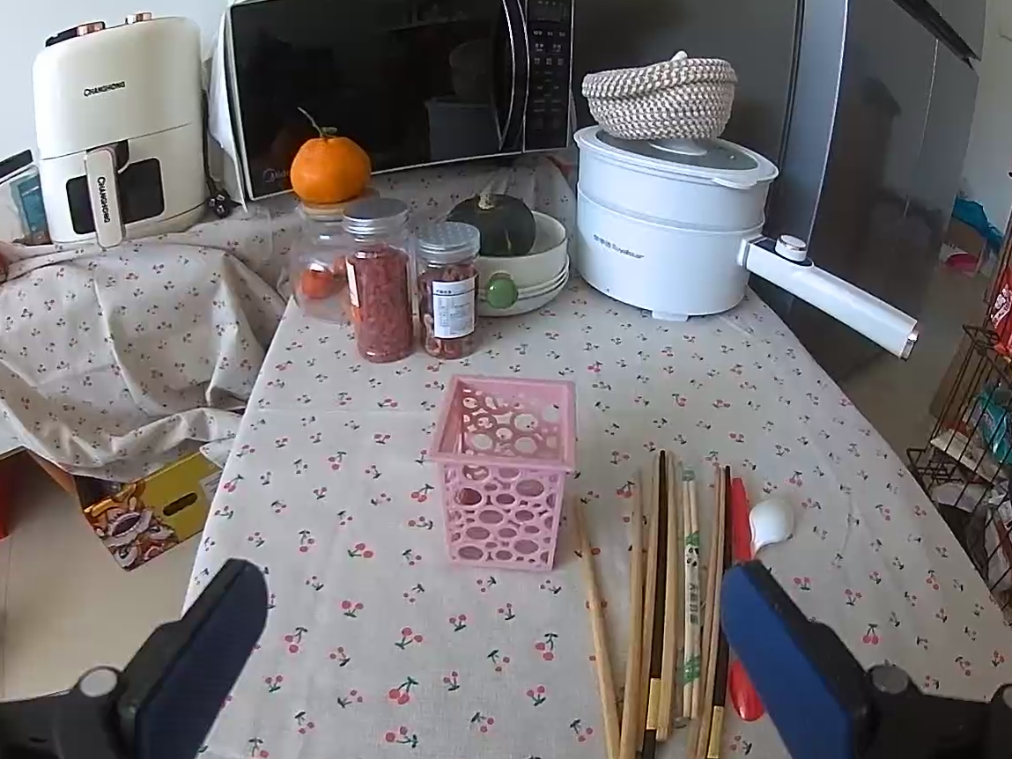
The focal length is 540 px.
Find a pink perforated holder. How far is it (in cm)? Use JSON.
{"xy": [483, 465], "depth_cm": 27.5}
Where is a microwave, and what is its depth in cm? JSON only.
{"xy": [429, 71], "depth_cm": 56.4}
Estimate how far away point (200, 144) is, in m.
0.57
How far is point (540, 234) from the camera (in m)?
0.59
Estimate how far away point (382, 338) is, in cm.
49.4
